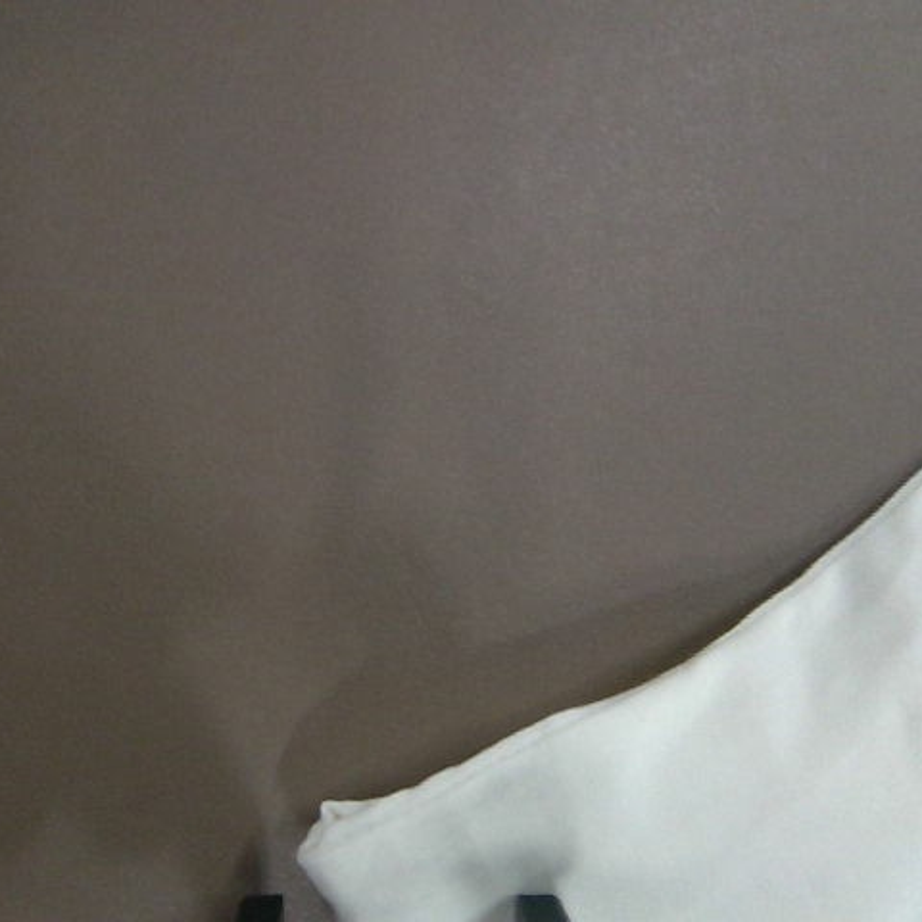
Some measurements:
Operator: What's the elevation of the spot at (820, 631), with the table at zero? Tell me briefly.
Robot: Relative to the table, the height of the spot at (820, 631) is 0.0 cm.
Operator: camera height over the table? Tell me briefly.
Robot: The lens's height over the table is 16.0 cm.
